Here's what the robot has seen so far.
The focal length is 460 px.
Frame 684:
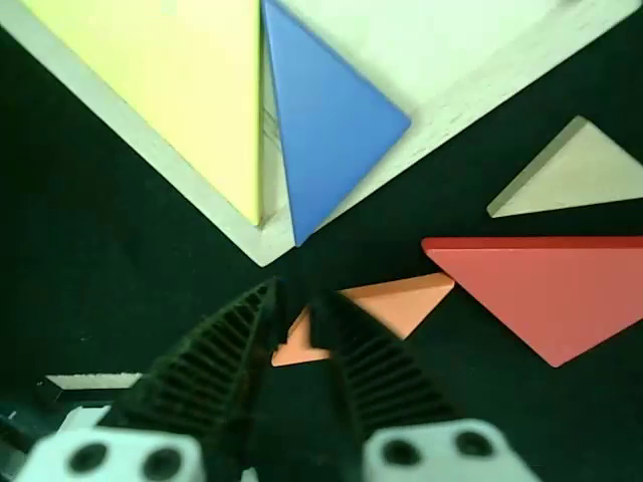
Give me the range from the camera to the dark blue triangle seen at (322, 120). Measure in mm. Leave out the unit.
125
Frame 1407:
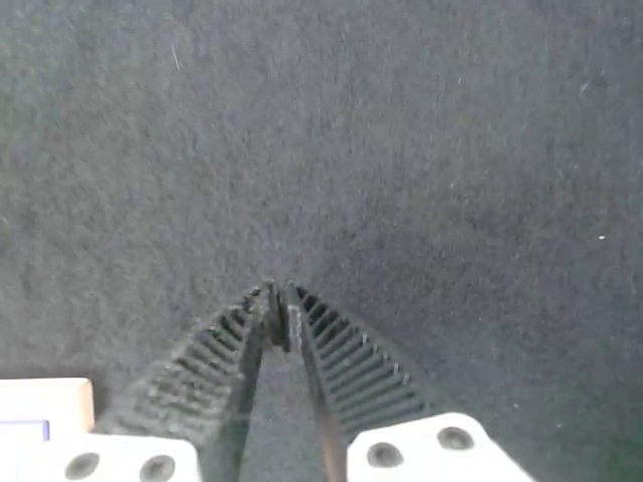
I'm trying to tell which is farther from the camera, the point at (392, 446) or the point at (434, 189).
point at (434, 189)
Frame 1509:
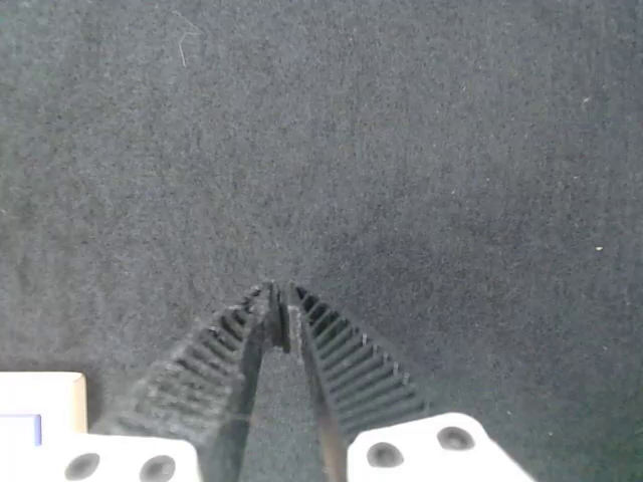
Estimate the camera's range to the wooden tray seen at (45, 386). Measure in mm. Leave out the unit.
144
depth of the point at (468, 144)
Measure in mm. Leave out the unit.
146
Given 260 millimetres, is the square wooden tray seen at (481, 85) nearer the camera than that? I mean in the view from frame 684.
Yes.
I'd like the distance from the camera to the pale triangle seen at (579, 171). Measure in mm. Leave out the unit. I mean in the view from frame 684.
129
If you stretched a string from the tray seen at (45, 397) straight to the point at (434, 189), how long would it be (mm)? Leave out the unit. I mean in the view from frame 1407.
141
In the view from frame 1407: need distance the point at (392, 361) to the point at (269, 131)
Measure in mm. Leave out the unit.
84
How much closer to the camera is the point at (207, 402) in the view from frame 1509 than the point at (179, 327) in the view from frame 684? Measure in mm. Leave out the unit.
87
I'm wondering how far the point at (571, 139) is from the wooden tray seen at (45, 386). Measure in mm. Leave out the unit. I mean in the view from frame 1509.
184
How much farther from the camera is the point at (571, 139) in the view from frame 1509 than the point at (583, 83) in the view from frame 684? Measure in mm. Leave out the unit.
23
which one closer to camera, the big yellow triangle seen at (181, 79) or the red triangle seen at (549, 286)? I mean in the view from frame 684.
big yellow triangle
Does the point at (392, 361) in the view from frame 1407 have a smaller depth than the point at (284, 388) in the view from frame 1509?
Yes.
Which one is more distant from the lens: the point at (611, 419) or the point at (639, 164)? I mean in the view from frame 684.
point at (611, 419)
